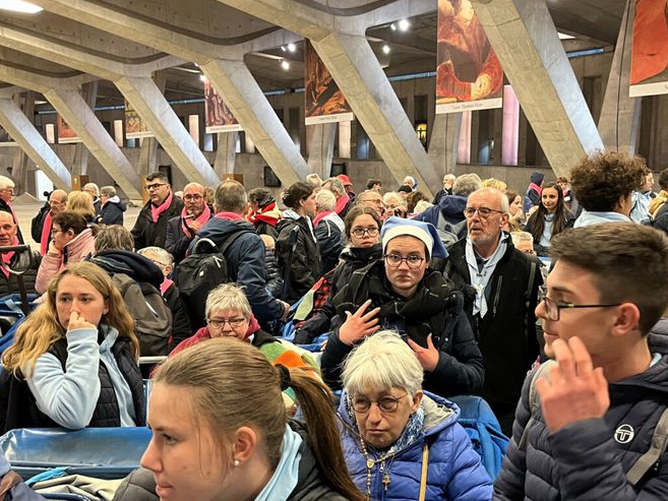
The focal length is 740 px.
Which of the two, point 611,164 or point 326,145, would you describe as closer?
point 611,164

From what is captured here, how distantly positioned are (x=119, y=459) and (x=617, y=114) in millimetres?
13220

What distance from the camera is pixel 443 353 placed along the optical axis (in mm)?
3511

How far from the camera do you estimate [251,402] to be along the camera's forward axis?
1.64 meters

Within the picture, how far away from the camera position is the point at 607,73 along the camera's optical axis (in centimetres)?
2275

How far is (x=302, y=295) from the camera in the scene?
284 inches

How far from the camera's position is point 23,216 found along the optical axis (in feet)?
93.9

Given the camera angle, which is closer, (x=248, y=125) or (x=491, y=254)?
(x=491, y=254)

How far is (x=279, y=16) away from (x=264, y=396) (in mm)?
16104

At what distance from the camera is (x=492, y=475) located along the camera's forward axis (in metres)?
2.95

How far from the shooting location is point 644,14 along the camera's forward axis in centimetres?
1146

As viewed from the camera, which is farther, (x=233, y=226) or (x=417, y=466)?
(x=233, y=226)

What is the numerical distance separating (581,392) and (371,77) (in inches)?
680

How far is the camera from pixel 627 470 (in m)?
1.52

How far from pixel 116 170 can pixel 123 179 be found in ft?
1.66

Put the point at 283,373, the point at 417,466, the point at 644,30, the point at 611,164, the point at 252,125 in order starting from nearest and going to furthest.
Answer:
the point at 283,373, the point at 417,466, the point at 611,164, the point at 644,30, the point at 252,125

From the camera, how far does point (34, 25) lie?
22.6 metres

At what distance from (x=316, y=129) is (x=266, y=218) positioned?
18686 mm

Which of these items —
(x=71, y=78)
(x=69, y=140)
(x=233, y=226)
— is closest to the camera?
(x=233, y=226)

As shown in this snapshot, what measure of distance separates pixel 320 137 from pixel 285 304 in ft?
65.7

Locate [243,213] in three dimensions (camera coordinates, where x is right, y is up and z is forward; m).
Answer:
(-0.77, 0.31, 6.45)

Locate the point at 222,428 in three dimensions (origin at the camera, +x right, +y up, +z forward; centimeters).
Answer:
(-24, -39, 160)

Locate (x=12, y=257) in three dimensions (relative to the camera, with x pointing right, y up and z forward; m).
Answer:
(-3.00, -0.08, 7.18)
